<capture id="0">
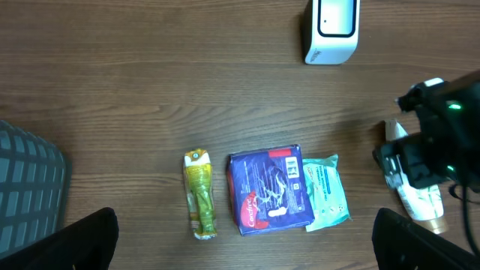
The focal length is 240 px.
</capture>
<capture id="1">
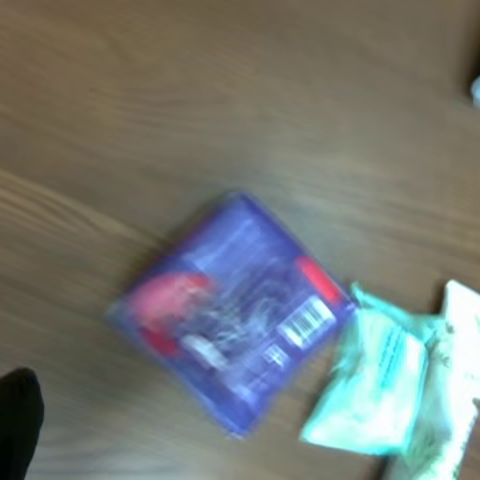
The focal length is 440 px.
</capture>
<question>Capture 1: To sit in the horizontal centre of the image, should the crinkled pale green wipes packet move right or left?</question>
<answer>left</answer>
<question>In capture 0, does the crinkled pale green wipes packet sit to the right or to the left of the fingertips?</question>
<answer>right</answer>
